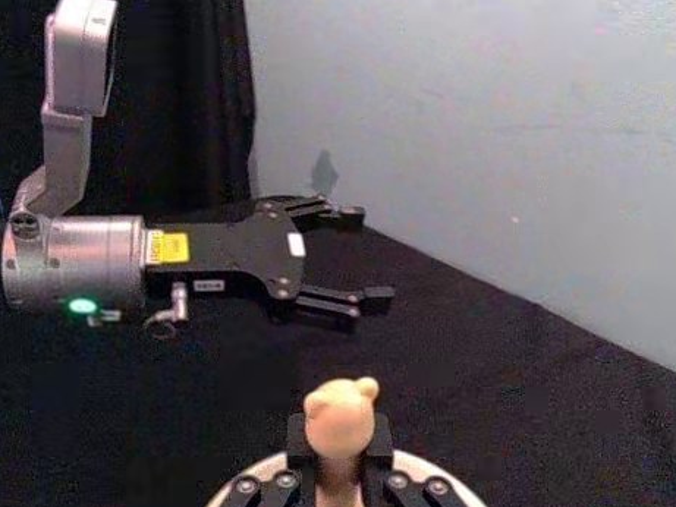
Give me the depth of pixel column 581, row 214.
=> I'd say 51.8 cm.
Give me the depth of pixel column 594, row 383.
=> I'd say 45.2 cm.
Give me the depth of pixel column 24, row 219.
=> I'd say 29.8 cm.
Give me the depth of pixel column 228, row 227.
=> I'd say 36.6 cm.
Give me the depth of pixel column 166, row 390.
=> I'd say 43.5 cm.
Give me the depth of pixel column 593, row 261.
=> I'd say 51.9 cm.
